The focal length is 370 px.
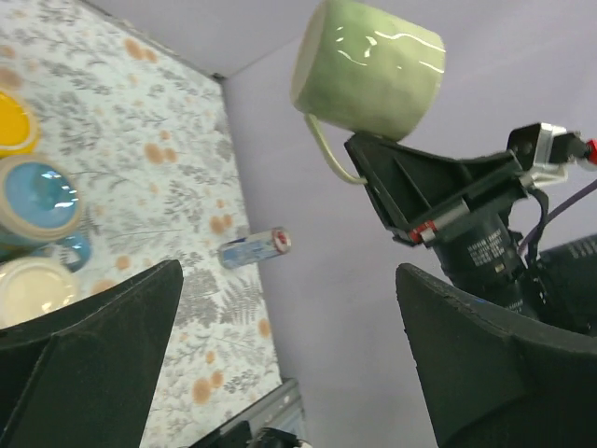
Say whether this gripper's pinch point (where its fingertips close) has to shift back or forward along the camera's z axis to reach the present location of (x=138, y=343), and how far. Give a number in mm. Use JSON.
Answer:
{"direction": "back", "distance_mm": 40}

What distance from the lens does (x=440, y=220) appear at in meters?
0.267

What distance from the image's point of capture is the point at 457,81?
26.61 inches

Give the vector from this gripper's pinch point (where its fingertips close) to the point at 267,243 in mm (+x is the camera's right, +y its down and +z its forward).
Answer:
(-41, 10, 508)

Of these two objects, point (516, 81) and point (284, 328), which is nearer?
point (516, 81)

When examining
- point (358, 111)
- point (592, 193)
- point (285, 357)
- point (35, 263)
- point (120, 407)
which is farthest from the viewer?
point (285, 357)

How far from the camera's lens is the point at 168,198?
0.636m

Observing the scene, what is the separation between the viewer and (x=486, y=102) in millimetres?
653

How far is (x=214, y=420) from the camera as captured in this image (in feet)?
1.934

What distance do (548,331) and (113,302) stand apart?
0.106 m

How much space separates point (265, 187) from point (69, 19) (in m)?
0.470

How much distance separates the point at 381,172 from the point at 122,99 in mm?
508

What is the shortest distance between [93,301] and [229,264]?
61.7 centimetres

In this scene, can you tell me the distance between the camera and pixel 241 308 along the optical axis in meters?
0.727

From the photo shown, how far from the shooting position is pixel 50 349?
0.071 metres

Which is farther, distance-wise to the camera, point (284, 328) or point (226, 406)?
point (284, 328)

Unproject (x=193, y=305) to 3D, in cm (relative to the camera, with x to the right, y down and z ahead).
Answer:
(-16.6, 13.3, 62.0)

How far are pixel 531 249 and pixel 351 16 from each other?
236mm

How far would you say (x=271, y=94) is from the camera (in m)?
0.858

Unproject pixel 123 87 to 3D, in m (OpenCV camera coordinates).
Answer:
(-0.284, -0.238, 0.615)

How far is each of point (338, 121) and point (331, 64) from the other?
45 mm

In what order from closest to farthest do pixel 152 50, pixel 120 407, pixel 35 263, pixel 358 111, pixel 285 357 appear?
pixel 120 407
pixel 358 111
pixel 35 263
pixel 152 50
pixel 285 357

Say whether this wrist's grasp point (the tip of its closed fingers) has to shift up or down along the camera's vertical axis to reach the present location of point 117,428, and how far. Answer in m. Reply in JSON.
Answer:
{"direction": "down", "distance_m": 0.036}

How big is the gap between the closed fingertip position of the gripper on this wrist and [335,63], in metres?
0.161

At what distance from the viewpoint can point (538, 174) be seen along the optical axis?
28.8 cm

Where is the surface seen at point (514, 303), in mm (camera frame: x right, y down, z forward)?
(172, 59, 278)
